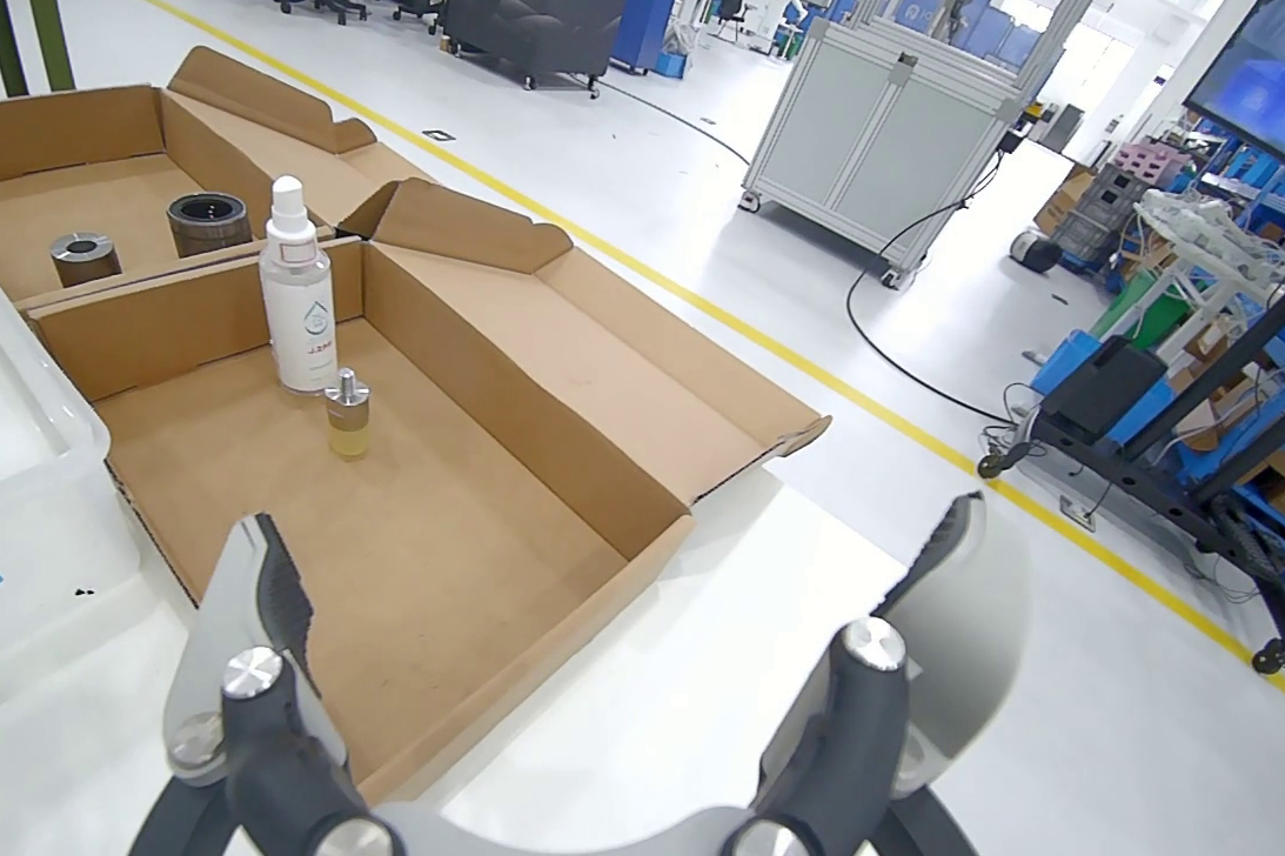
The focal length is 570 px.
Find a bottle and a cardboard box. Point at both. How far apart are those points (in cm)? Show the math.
Bottle: at (292, 266), depth ≈ 32.8 cm
Cardboard box: at (553, 421), depth ≈ 37.2 cm
Gap across the image ≈ 17.5 cm
Depth gap = 37.2 − 32.8 = 4.4 cm
Total distance = √(gap across the image² + depth gap²) = √(17.5² + 4.4²) = 18.0 cm
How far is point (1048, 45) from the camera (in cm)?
199.5
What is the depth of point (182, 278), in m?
0.347
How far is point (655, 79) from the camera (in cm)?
489.4
